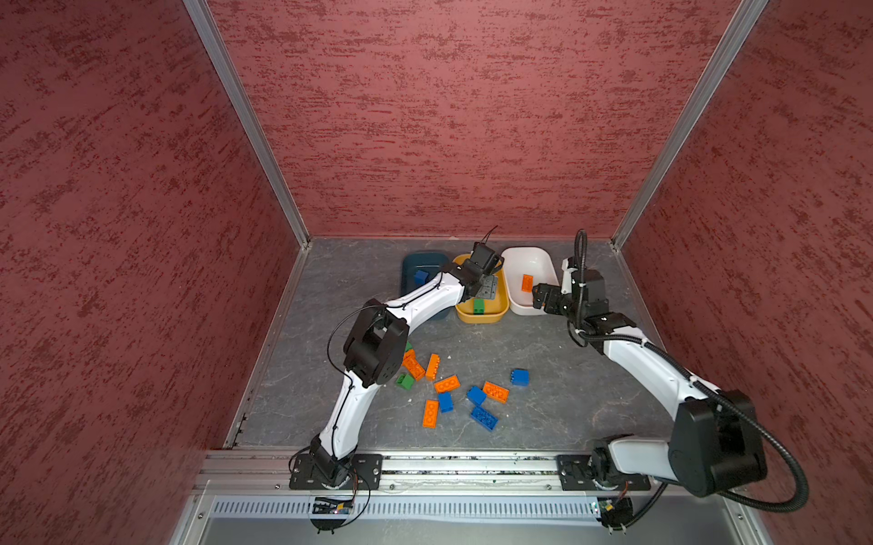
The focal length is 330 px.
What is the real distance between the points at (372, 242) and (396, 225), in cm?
11.3
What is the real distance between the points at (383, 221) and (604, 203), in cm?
78.6
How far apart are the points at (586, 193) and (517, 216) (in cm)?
24.1
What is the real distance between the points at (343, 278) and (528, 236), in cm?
69.8
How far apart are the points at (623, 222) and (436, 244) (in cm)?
68.6
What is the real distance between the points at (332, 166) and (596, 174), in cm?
83.9
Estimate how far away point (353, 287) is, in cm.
110.5
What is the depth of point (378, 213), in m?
1.185
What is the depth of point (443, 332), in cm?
99.9
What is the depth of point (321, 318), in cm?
102.6
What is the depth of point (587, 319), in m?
0.650
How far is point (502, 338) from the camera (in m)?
0.984
